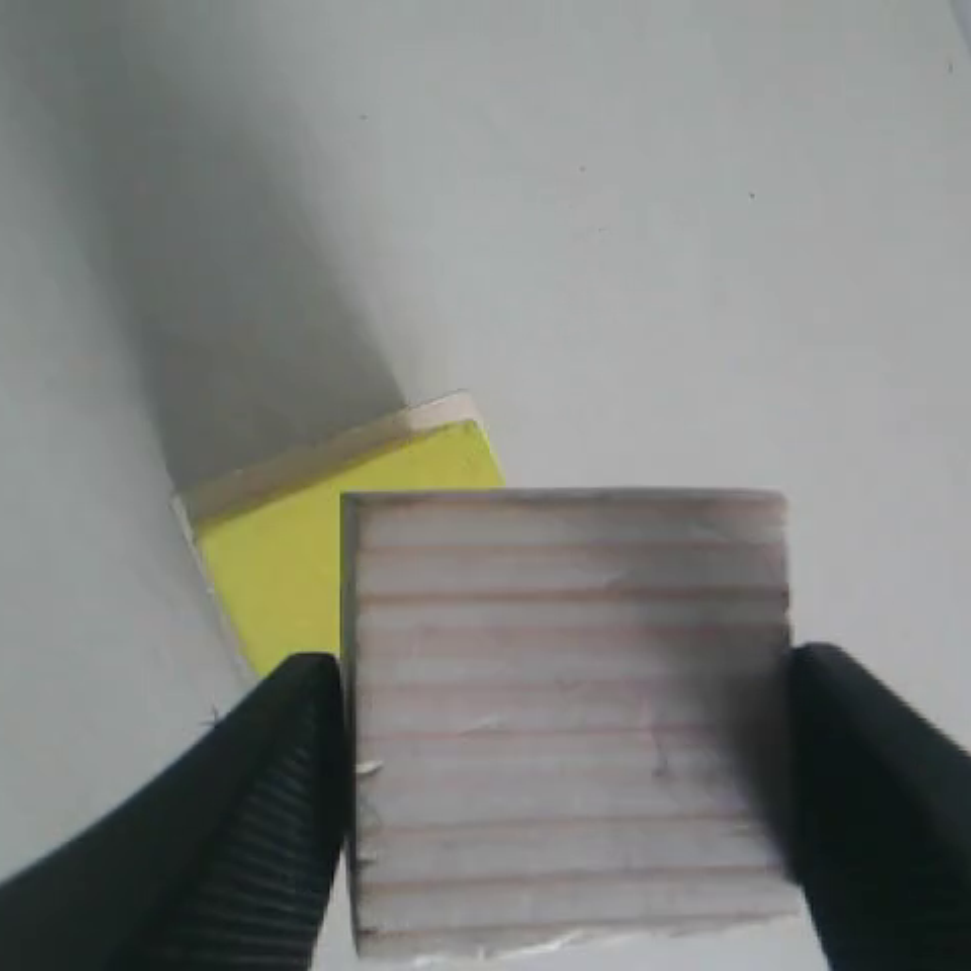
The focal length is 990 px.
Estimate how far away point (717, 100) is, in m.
0.39
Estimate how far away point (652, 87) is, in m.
0.38
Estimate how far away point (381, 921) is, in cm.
10.1
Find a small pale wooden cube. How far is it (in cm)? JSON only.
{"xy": [565, 656], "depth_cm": 10.8}
